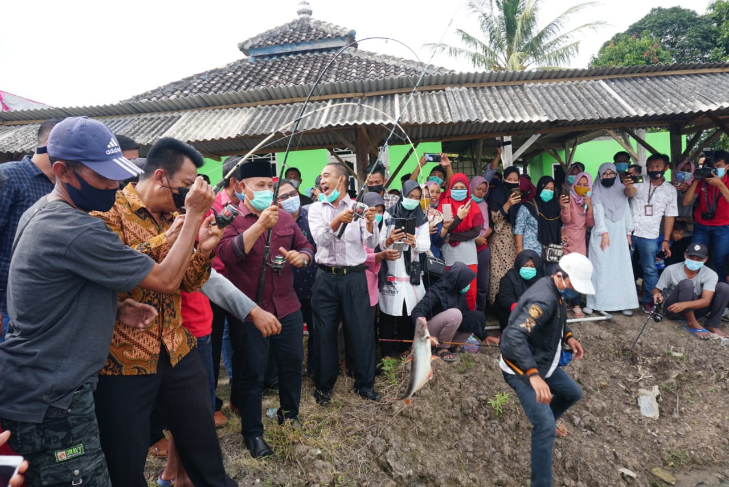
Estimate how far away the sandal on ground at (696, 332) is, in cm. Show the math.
Edges: (685, 328), (710, 336)
Physical size ≈ 34.2 cm
Size in the image = √((710 − 685)² + (336 − 328)²) = 26 px
Focal length ≈ 420 px
Distance = focal length × physical size / size in the image = 420 × 34.2 / 26 = 552.5 cm
